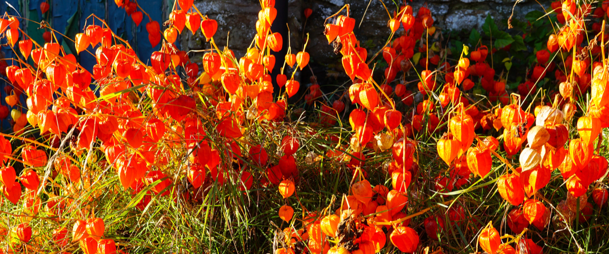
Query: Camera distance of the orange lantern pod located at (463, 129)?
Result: around 87.7 cm
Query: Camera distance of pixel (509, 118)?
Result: around 98.8 cm
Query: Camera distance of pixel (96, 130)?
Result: around 89.4 cm
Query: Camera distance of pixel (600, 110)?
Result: around 83.3 cm
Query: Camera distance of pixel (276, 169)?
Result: around 114.5 cm
